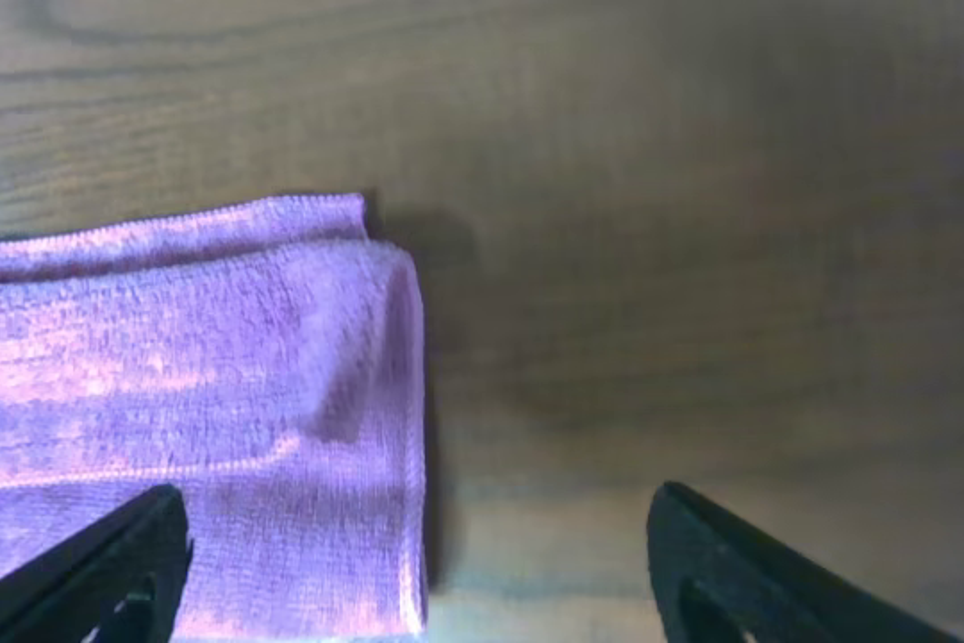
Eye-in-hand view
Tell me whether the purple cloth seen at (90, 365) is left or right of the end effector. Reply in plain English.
Relative to the end effector, the purple cloth seen at (90, 365) falls on the left.
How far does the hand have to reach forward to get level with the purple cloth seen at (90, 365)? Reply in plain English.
The purple cloth seen at (90, 365) lies ahead of the gripper tips, along the gripper axis, by 85 millimetres.
